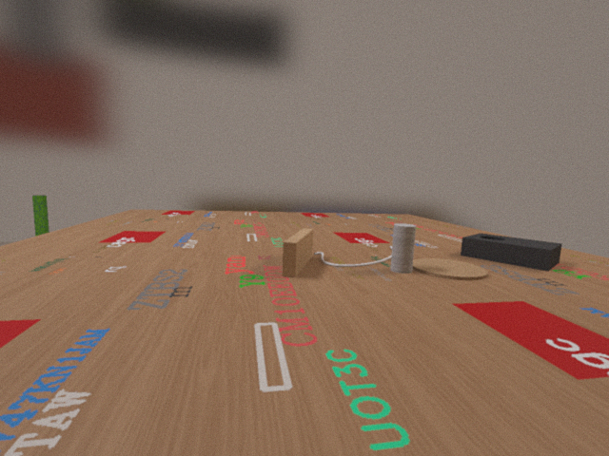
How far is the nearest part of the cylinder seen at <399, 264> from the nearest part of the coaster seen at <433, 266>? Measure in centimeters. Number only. 0.5
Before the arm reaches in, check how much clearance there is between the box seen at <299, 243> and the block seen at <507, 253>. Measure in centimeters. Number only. 22.5
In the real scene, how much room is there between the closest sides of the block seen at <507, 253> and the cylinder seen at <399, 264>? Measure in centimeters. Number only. 14.0
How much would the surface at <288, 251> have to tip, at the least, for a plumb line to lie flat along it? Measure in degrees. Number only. 0
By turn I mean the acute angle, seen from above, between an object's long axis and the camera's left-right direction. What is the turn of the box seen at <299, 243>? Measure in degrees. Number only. 79
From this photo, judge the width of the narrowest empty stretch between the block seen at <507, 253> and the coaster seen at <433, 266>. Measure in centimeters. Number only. 5.7
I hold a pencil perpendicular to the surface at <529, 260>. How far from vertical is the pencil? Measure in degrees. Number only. 90
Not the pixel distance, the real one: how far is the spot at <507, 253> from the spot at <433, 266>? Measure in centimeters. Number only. 12.5
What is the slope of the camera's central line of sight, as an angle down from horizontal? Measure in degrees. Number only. 8
